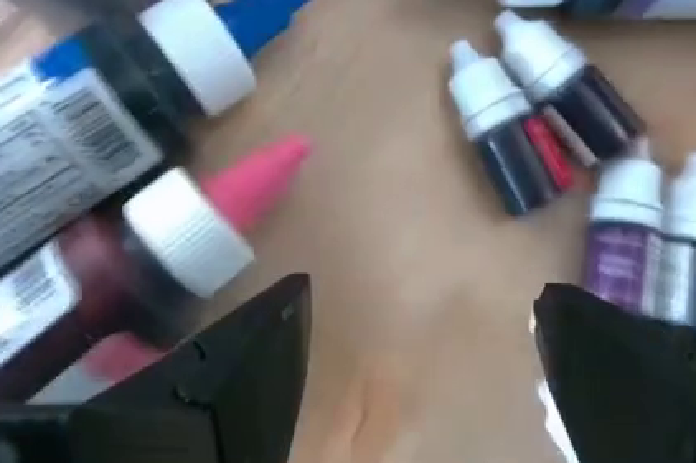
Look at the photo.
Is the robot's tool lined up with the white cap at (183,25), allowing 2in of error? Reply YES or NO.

NO

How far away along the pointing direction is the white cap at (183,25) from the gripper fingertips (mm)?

22mm

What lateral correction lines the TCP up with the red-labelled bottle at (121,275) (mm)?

left 59mm

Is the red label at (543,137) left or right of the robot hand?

right

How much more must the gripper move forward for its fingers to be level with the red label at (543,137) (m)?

0.034m

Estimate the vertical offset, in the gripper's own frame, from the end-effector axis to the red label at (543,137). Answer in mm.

up 26mm

